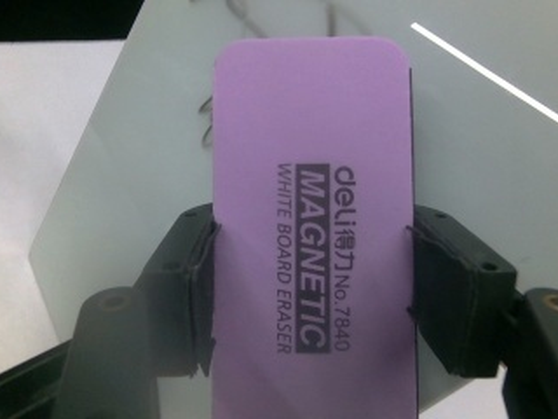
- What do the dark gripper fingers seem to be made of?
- Plastic or rubber
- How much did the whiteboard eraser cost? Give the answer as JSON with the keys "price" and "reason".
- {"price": null, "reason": "The photo doesn't show what the eraser cost."}
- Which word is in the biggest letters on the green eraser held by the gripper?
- The eraser is purple, not green; the word is MAGNETIC.
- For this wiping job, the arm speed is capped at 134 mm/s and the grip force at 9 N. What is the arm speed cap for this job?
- 134 mm/s
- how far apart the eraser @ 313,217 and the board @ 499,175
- It comes to 56 mm.
